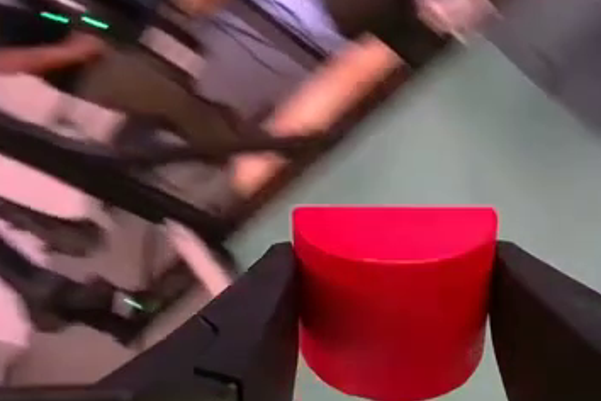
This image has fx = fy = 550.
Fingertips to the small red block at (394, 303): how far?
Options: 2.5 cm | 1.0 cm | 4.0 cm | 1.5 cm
2.5 cm
